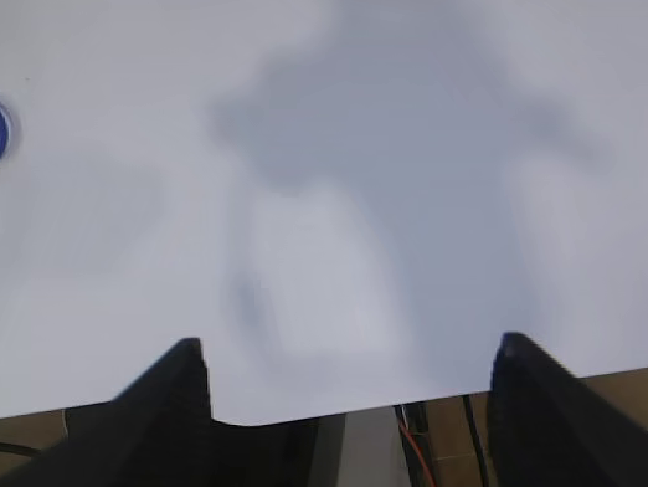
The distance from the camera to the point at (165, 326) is 31.5 centimetres.
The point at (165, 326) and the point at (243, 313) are 4.1 centimetres apart.
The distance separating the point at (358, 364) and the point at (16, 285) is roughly 17.9 centimetres.
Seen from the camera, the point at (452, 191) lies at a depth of 29.1 centimetres.
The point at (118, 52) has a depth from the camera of 30.3 centimetres.
